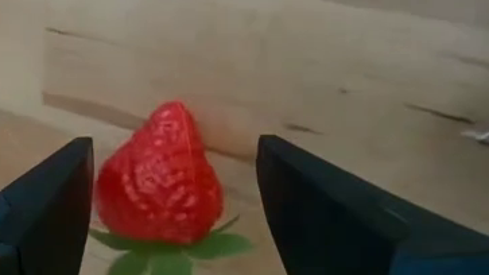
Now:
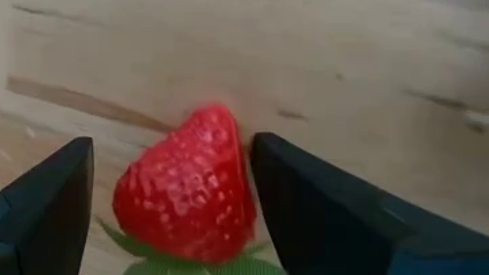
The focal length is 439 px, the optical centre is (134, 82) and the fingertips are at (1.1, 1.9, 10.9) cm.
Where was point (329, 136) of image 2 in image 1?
[336, 147]
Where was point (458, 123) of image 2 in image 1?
[461, 137]
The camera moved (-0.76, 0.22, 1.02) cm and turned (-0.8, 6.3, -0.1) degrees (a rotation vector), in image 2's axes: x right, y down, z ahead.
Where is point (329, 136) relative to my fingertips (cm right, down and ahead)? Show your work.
In image 1: (336, 147)
Lens distortion: small
Corrected for the turn = (336, 147) rotated by (0.8, -6.3, 0.1) degrees = (280, 138)
Parallax in x = 280 - 329 = -49 px
Pixels from centre = 280 - 134 = 146 px
Depth = (focal length · move right - pixels from centre · move ahead) / parallax = (439 · (-0.76) - 146 · 1.02) / (-49) = (-333.64 - 148.92) / (-49) = -482.56 / (-49) = 9.8 cm
Right of the camera = (x - centre x) · depth / focal length = (329 - 134) · 9.8 / 439 = 4.4 cm
Down from the camera = (y - centre y) · depth / focal length = (136 - 82) · 9.8 / 439 = 1.2 cm
From the fingertips = (right, down, depth) - fingertips = (4.4, 1.2, 9.8) - (1.1, 1.9, 10.9) = (3.3, -0.7, -1.1) cm
Between the fingers? maybe
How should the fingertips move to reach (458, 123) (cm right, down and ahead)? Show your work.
In image 1: (461, 137)
Lens distortion: small
Corrected for the turn = (461, 137) rotated by (0.8, -6.3, 0.1) degrees = (391, 128)
Parallax in x = 391 - 458 = -67 px
Pixels from centre = 391 - 134 = 257 px
Depth = (focal length · move right - pixels from centre · move ahead) / parallax = (439 · (-0.76) - 257 · 1.02) / (-67) = (-333.64 - 262.14) / (-67) = -595.78 / (-67) = 8.9 cm
Right of the camera = (x - centre x) · depth / focal length = (458 - 134) · 8.9 / 439 = 6.6 cm
Down from the camera = (y - centre y) · depth / focal length = (123 - 82) · 8.9 / 439 = 0.8 cm
From the fingertips = (right, down, depth) - fingertips = (6.6, 0.8, 8.9) - (1.1, 1.9, 10.9) = (5.5, -1.1, -2.0) cm
Between the fingers? no
